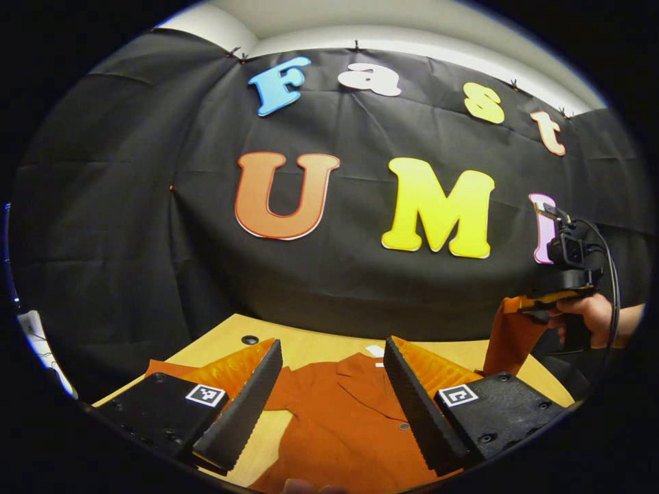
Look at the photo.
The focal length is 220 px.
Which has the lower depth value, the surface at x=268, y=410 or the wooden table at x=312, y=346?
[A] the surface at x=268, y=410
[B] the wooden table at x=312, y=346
[A]
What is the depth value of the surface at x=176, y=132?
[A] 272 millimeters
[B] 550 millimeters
[B]
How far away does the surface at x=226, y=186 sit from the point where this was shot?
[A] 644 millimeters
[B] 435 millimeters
[A]
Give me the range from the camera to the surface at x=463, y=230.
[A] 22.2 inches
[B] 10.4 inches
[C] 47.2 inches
[A]
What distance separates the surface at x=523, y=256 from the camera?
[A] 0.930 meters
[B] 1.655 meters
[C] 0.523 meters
[C]
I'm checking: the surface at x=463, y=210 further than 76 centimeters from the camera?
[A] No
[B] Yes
[A]
